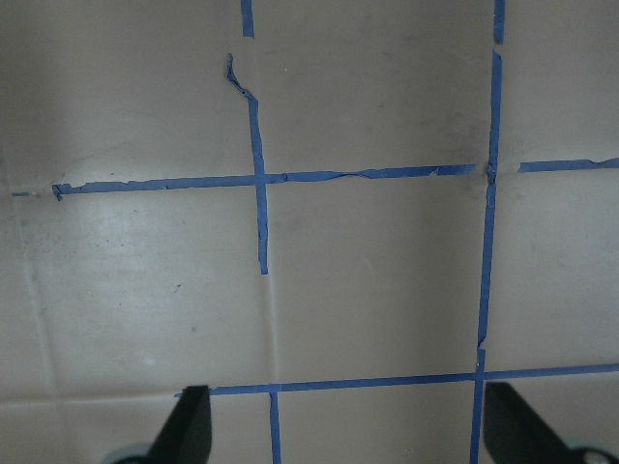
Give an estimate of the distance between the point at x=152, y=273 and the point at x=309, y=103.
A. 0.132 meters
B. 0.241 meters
B. 0.241 meters
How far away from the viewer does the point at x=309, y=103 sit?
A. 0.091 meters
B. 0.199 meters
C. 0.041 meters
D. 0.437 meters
D. 0.437 meters
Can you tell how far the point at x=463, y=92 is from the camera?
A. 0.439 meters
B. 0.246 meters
A. 0.439 meters
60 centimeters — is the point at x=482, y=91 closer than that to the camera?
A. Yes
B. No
A. Yes
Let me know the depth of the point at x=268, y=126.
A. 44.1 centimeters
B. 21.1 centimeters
A. 44.1 centimeters
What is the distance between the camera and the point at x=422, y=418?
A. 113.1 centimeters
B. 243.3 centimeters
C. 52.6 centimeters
C. 52.6 centimeters
